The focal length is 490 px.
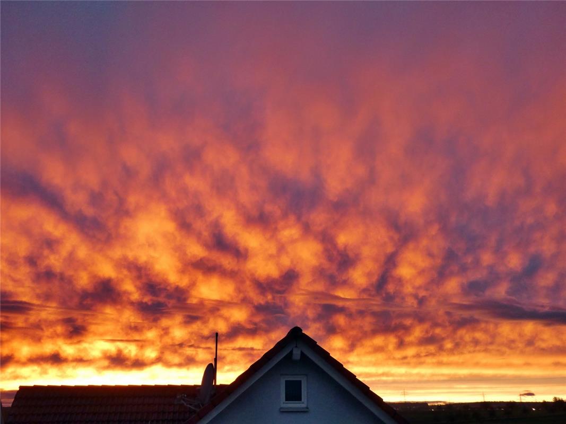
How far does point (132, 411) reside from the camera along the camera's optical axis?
23.4m

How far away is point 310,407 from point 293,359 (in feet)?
5.76

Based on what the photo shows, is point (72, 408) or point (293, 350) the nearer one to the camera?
point (293, 350)

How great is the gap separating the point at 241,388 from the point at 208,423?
1.71m

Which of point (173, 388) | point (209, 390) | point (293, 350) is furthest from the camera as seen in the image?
point (173, 388)

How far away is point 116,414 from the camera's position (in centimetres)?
2311

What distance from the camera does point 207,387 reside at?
2089 cm

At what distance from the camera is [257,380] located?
16875mm

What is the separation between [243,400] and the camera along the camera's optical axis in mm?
17062

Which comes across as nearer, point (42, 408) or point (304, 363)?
point (304, 363)

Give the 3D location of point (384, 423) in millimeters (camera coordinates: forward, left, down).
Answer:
(17188, -3573, 7473)

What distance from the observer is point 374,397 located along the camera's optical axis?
17.0 meters

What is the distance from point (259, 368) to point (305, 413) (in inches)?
94.9

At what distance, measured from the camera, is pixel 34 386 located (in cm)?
2483

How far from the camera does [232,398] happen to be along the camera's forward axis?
54.3 ft

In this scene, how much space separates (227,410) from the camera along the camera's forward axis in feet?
55.5

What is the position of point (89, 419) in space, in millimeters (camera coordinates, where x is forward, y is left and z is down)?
(22766, 9018, 9700)

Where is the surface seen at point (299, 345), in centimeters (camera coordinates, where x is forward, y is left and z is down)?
(1708, -59, 467)

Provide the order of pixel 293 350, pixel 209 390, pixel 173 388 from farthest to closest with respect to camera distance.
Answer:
pixel 173 388
pixel 209 390
pixel 293 350

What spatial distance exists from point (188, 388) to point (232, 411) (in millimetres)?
9461

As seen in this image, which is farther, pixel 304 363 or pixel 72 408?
pixel 72 408

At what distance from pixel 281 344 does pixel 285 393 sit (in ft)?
6.41

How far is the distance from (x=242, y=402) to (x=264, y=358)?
1.82m
